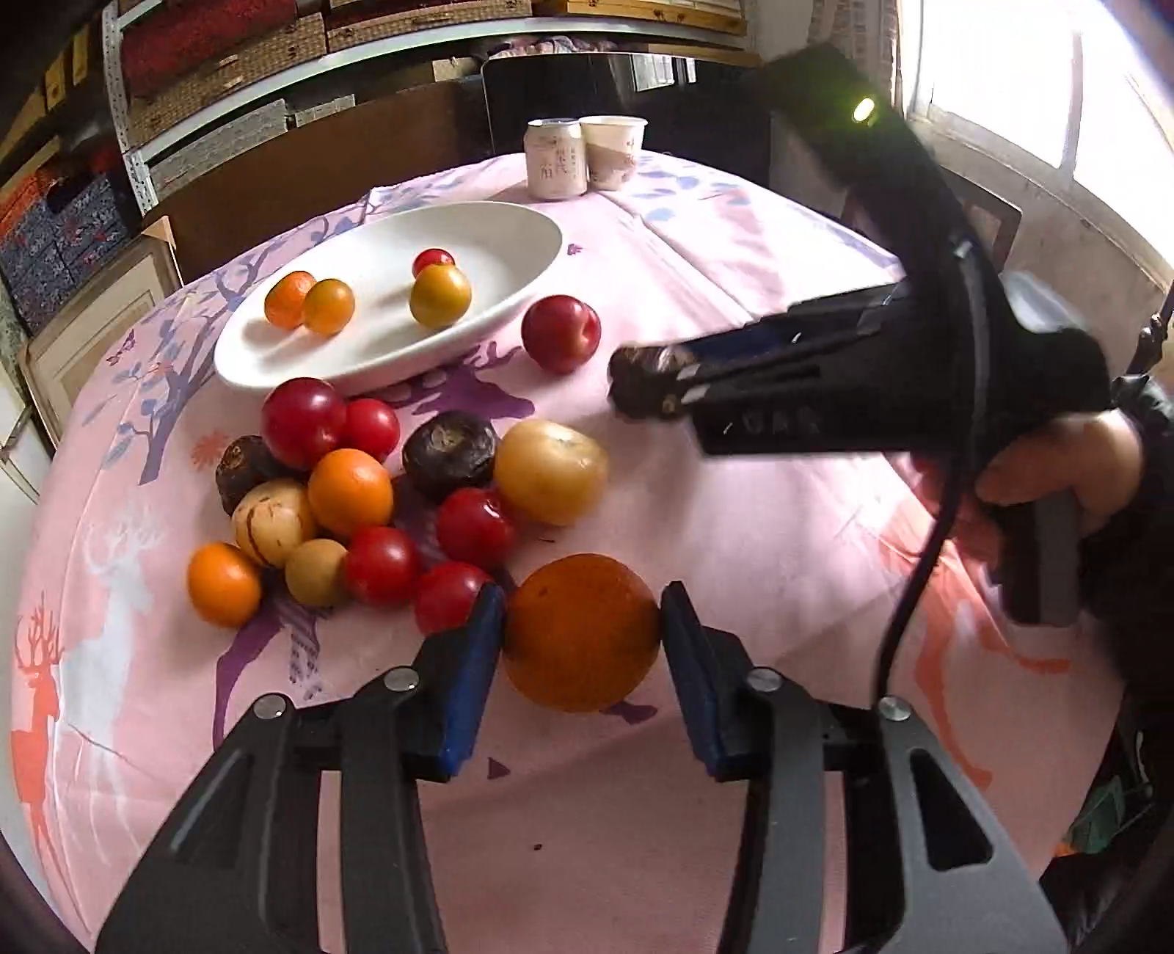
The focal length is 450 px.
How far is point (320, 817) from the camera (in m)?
0.103
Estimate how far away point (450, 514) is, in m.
0.154
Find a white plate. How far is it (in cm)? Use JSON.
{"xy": [499, 243], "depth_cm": 31.5}
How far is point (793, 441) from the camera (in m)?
0.103
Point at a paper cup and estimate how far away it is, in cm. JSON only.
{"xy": [613, 140], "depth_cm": 37.1}
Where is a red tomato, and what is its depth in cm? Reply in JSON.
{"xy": [475, 531], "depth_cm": 15.4}
